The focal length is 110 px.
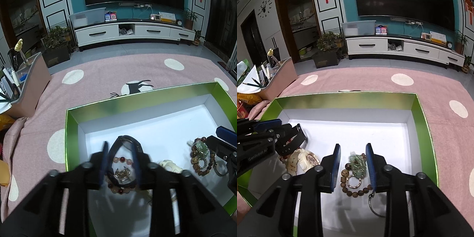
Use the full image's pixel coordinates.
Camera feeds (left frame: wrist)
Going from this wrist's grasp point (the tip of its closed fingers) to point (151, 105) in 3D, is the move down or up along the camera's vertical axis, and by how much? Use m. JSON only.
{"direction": "up", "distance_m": 0.051}

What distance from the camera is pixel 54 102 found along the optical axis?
245 mm

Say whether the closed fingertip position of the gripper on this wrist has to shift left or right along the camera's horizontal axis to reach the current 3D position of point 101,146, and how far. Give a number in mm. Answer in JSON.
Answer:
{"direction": "left", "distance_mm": 28}

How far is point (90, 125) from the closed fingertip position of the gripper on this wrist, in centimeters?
6.3

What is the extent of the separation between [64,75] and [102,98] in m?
0.174

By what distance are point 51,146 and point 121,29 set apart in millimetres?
1731

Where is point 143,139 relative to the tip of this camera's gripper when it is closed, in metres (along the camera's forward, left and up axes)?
(0.049, -0.041, -0.004)

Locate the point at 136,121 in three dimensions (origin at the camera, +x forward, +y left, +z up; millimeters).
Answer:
(194, -32, -6)

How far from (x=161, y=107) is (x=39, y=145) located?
246 millimetres

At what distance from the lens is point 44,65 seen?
260 millimetres

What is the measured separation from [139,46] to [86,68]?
144.4cm

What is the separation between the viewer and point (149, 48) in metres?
1.334

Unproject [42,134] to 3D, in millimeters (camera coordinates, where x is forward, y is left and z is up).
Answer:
(198, 162, -35)

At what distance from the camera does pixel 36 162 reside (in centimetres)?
16.5

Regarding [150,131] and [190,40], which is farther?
[190,40]

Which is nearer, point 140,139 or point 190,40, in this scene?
point 140,139

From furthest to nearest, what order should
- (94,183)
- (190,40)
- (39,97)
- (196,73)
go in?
1. (190,40)
2. (196,73)
3. (39,97)
4. (94,183)

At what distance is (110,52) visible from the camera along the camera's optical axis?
130.0 cm

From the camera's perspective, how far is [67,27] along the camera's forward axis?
1.122 metres

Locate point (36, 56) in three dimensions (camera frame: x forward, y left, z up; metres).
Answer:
(0.214, 0.232, 0.172)

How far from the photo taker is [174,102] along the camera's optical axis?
0.567 ft

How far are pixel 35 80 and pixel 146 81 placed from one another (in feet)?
0.975

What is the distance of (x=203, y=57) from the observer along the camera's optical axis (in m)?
1.278

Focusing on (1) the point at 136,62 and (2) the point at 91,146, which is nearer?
(2) the point at 91,146

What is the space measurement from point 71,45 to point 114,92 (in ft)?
5.589

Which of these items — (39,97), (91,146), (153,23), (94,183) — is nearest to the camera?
(94,183)

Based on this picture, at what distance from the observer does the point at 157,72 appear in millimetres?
281
